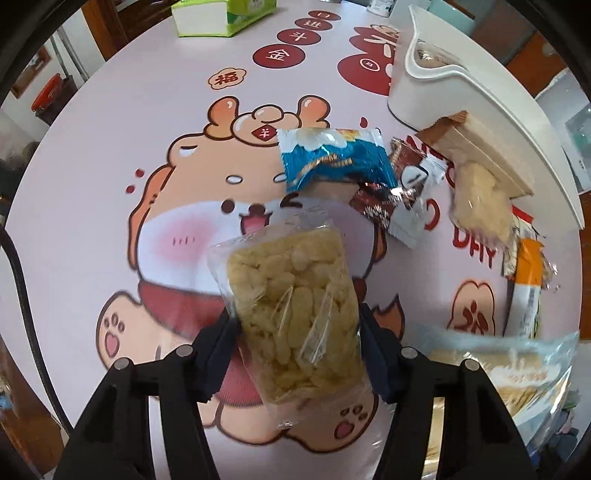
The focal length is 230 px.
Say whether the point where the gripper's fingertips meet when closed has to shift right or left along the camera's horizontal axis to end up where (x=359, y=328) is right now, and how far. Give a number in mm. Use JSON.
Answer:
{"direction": "right", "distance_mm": 32}

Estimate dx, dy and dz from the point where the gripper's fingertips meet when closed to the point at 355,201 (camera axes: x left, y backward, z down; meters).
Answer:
(-0.042, -0.018, -0.068)

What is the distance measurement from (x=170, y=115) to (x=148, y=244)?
0.117m

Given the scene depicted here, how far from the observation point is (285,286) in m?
0.102

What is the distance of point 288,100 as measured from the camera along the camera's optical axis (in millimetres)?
164

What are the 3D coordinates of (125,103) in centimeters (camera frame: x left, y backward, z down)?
(18.0, -15.2, -15.6)

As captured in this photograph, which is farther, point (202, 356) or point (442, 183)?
point (442, 183)

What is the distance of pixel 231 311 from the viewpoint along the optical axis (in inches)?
4.12

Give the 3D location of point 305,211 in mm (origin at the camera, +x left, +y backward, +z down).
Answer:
(-8, -145, -25)

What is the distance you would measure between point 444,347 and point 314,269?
4.97 inches

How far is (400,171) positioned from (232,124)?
13.1 centimetres

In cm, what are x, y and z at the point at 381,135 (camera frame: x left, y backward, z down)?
(-7.5, -16.6, -9.8)

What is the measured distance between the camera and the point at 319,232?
109 mm

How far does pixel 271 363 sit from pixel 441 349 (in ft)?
0.420

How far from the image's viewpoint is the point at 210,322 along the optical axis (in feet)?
0.412

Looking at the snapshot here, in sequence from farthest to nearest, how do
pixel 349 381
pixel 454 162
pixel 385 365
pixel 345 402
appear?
pixel 454 162
pixel 345 402
pixel 349 381
pixel 385 365

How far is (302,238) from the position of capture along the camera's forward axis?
4.21 inches

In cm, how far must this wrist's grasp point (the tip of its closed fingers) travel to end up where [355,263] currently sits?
4.9

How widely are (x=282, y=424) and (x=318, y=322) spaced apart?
84 mm

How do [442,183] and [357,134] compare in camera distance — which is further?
[442,183]

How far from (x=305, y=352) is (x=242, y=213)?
0.091 m

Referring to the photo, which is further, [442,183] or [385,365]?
[442,183]

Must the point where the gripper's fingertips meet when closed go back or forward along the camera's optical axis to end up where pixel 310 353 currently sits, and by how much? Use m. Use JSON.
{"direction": "back", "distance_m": 0.032}

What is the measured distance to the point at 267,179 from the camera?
14.7 centimetres

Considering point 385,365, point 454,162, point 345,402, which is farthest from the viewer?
point 454,162

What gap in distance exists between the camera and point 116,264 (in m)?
0.125

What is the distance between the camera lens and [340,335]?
0.100 meters
